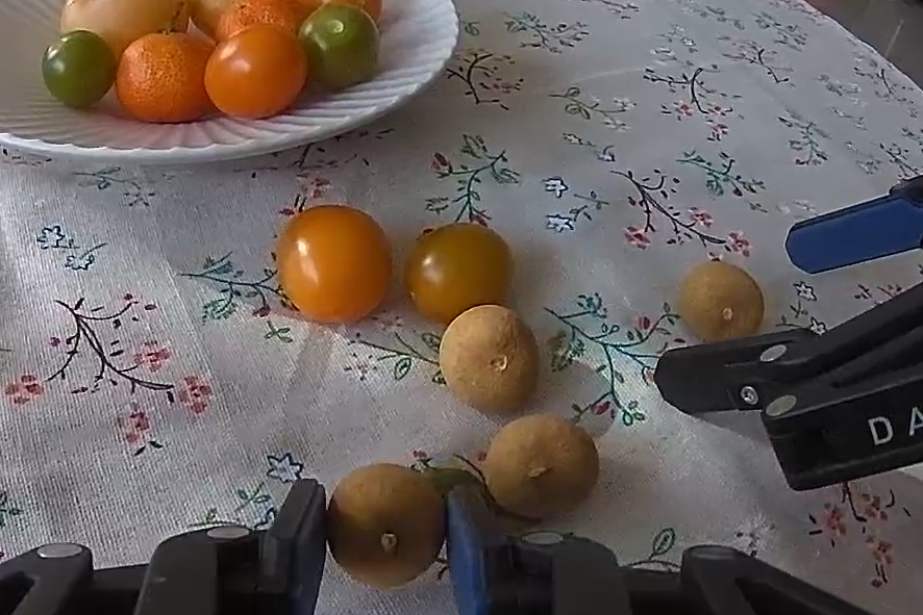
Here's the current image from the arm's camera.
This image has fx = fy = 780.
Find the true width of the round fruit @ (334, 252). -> approximately 2.9 centimetres
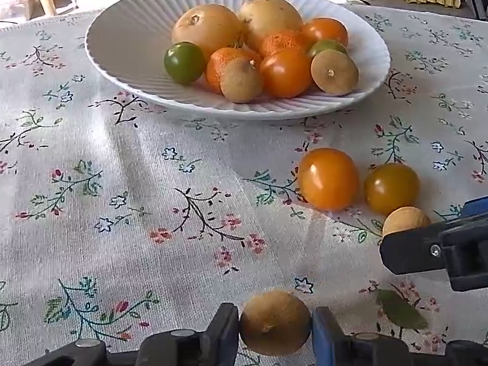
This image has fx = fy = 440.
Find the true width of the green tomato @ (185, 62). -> approximately 2.5 centimetres
